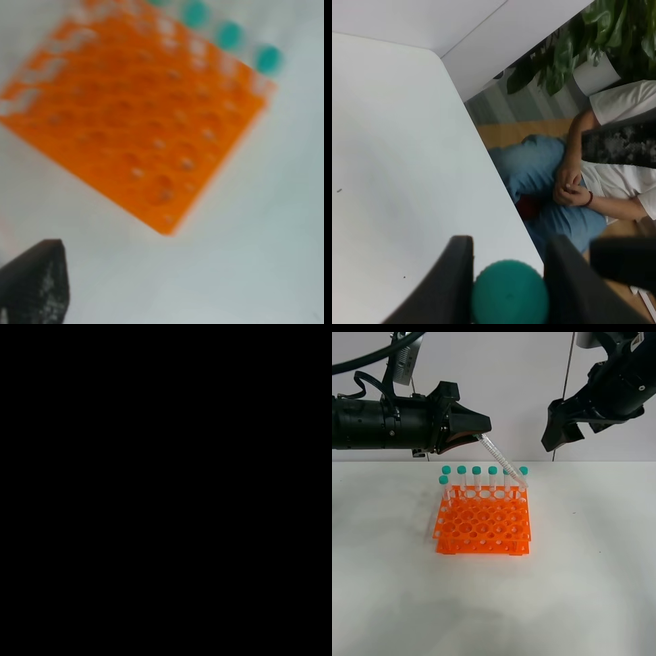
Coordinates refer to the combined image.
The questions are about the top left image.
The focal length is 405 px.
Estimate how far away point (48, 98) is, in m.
0.355
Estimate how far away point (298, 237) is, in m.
0.404
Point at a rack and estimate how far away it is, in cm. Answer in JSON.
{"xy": [128, 128], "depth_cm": 36.3}
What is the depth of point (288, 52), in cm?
44.2
